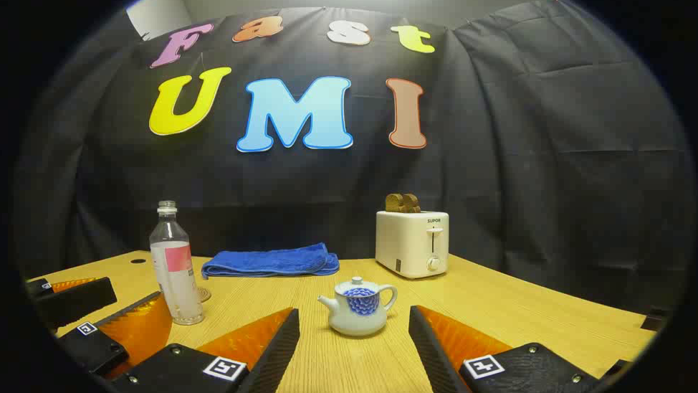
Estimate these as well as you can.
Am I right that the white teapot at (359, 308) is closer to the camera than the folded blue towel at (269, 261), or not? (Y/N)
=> Y
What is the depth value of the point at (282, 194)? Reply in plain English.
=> In this image, the depth of the point at (282, 194) is roughly 64.0 cm.
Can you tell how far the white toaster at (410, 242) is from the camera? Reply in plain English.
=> The camera sees the white toaster at (410, 242) at a depth of 46.8 cm.
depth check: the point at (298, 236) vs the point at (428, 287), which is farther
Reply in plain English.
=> Of the point at (298, 236) and the point at (428, 287), the camera is farther from the point at (298, 236).
